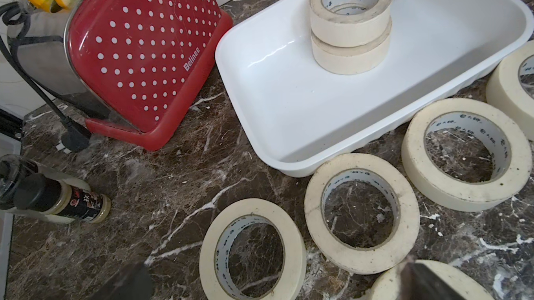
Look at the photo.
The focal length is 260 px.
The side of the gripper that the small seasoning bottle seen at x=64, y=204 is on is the left.
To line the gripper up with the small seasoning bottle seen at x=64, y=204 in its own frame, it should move 10 inches left and 6 inches down.
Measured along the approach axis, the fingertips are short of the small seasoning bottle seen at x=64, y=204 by 8 inches.
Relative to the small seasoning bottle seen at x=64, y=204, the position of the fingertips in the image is lower.
